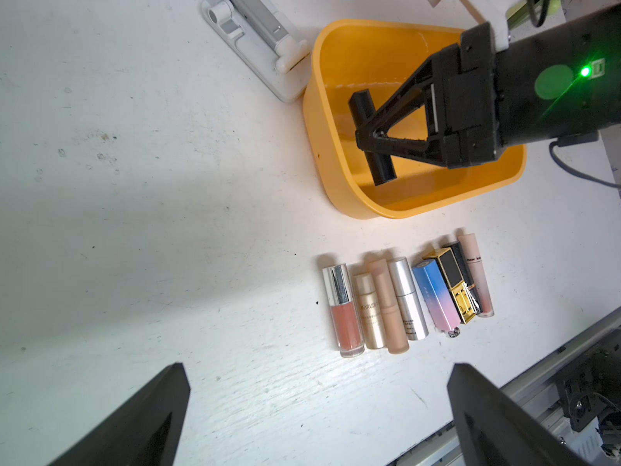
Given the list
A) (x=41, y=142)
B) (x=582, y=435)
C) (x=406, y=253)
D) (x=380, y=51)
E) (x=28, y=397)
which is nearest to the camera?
(x=28, y=397)

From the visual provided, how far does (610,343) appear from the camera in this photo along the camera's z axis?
14.82 inches

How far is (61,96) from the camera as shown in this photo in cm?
19.8

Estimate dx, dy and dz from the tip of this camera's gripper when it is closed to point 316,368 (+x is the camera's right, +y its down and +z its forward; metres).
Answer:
(0.000, 0.062, 0.135)

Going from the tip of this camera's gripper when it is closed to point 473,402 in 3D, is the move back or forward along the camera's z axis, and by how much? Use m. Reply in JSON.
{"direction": "back", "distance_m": 0.019}

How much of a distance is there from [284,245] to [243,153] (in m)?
0.09

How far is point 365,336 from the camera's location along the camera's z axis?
9.51 inches

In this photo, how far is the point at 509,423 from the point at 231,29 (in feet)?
0.98

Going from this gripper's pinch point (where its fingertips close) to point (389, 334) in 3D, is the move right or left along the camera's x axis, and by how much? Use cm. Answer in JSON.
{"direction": "right", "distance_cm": 6.9}

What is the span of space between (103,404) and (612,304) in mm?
690

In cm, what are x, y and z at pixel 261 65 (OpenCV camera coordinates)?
(-4.4, -14.3, 24.0)

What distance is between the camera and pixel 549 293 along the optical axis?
0.36 metres

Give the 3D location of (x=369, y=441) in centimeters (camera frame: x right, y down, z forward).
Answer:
(5.4, 17.8, 23.7)

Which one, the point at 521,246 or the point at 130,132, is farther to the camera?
the point at 521,246

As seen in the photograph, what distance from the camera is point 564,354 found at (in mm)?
348

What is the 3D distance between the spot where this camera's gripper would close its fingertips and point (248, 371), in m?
0.14

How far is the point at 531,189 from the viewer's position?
14.91 inches

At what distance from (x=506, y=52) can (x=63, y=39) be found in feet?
0.99

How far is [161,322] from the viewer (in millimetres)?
198

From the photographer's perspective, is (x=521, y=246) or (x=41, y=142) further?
(x=521, y=246)

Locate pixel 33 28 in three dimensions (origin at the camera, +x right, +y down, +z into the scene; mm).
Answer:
(-198, -138, 199)

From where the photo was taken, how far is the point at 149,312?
0.20 meters

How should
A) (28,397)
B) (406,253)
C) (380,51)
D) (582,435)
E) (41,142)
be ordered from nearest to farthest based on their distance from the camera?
(28,397) → (41,142) → (380,51) → (406,253) → (582,435)

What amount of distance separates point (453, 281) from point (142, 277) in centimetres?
28.5

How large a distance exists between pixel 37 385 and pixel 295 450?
0.588ft

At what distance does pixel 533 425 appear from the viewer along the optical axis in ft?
0.20
